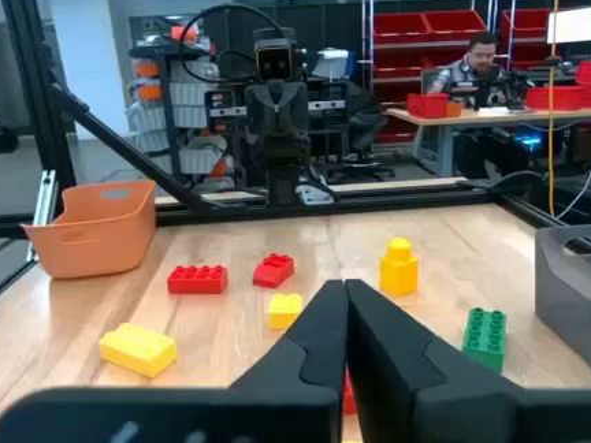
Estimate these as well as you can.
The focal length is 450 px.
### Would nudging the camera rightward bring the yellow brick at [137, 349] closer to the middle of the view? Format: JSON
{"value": "no"}

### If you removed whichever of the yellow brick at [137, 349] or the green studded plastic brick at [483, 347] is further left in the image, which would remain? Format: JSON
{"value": "the green studded plastic brick"}

